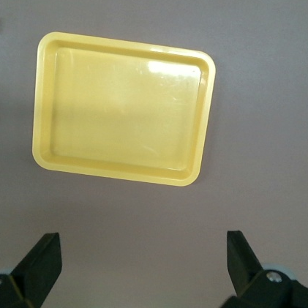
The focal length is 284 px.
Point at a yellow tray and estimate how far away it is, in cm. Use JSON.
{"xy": [117, 118], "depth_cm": 56.9}
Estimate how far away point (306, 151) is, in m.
0.578
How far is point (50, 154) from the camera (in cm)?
57.7
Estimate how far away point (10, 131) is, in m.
0.576
